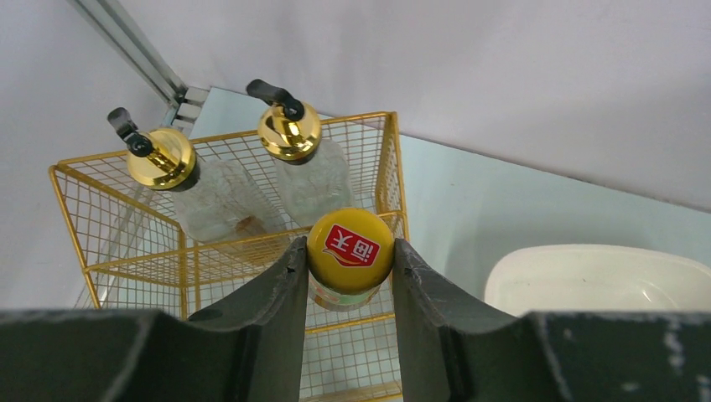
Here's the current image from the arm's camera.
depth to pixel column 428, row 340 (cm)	7
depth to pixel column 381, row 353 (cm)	44
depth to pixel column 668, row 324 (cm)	3
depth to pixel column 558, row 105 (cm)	38
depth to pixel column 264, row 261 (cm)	43
